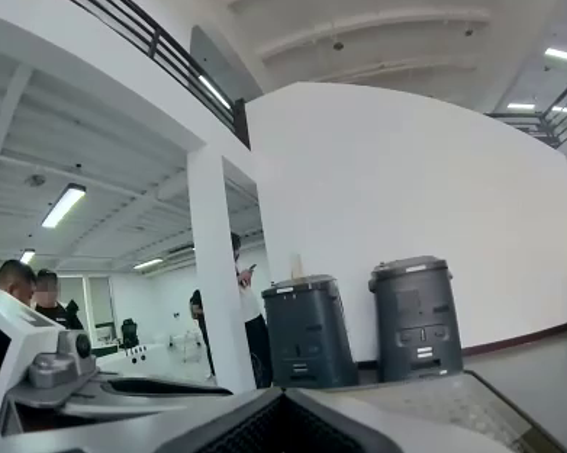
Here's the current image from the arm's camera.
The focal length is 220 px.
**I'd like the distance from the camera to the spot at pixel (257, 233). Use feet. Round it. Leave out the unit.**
15

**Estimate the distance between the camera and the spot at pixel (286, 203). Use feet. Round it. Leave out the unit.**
8

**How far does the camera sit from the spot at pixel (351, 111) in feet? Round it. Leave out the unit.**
8

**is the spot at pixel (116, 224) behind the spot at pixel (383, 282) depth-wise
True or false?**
True.

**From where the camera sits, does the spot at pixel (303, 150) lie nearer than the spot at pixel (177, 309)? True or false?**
True.

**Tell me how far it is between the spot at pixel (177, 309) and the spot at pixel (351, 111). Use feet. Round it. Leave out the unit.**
16

